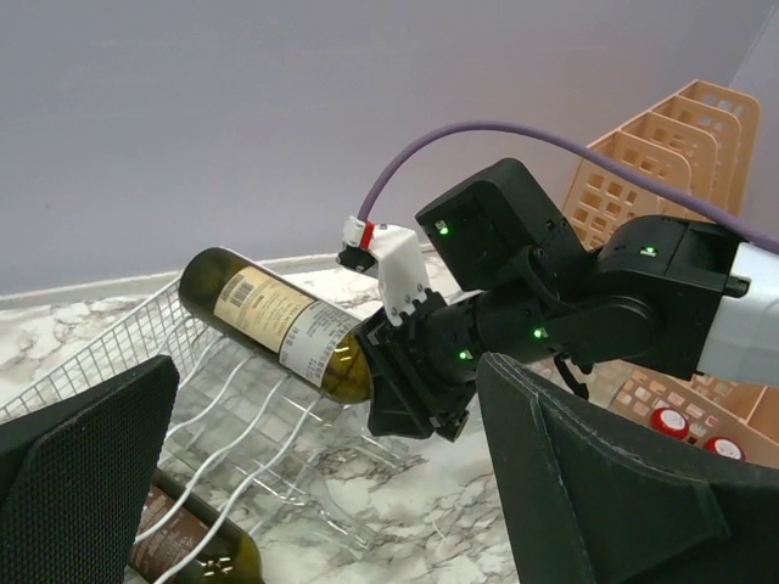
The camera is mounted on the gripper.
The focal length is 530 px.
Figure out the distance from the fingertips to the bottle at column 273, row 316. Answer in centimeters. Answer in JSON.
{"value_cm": 32.3}
